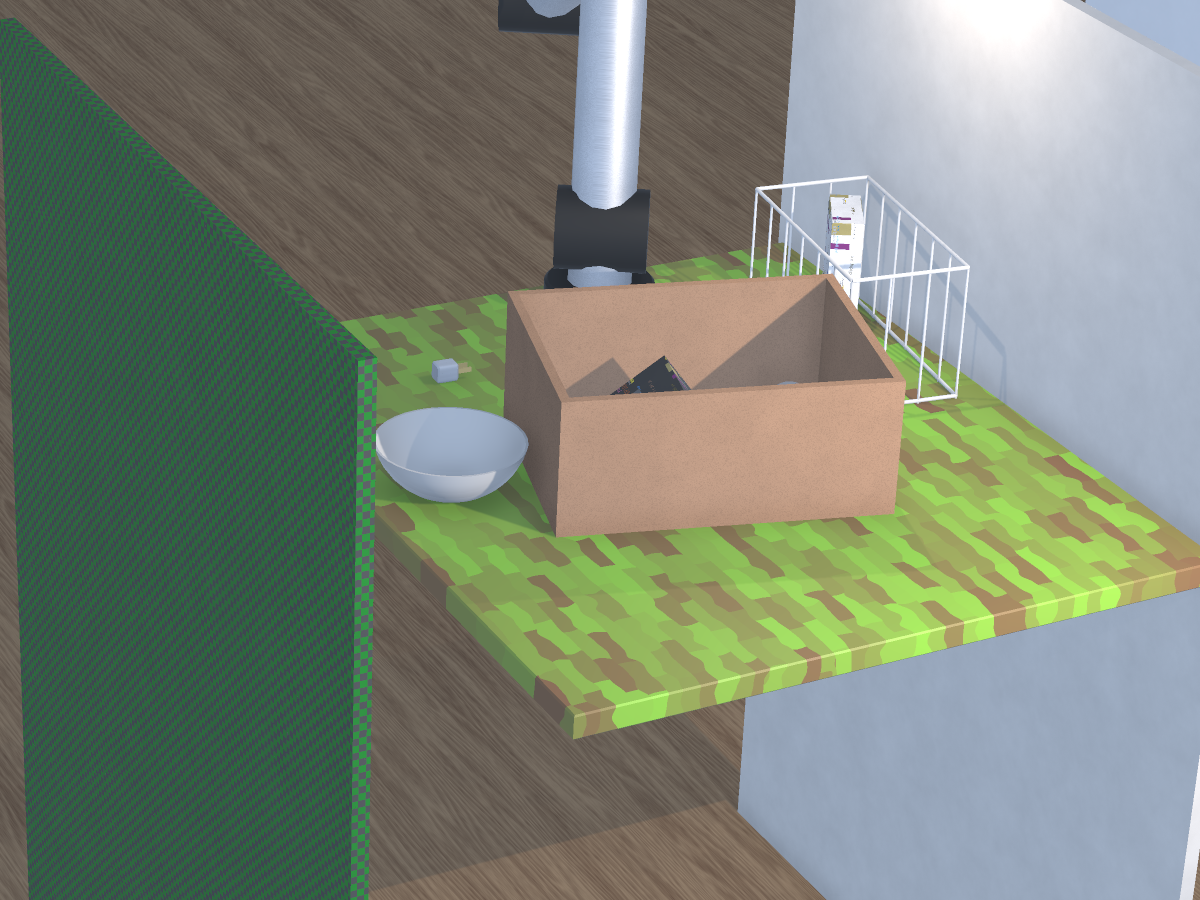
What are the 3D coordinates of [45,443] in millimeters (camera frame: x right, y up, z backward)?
(-663, 8, -4279)

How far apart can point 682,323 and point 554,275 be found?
362 millimetres

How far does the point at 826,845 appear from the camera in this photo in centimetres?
502.1

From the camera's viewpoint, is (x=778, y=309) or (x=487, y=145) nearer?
(x=778, y=309)

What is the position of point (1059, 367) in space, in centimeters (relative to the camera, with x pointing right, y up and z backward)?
(55.0, 9.9, -428.6)

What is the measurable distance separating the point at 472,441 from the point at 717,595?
41.2 cm

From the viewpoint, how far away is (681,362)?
4312 millimetres

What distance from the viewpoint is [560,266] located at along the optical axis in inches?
179.45

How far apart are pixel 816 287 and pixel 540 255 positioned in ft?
8.97

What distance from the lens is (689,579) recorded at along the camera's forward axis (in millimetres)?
3973

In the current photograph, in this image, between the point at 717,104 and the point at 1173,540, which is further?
the point at 717,104

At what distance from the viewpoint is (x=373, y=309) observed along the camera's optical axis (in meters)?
6.75

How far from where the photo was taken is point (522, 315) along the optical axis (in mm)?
4171

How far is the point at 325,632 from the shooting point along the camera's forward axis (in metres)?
3.58

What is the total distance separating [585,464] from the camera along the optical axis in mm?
4013

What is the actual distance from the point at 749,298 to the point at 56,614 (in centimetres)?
92.7

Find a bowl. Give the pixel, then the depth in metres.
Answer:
(450, 452), 4.192 metres
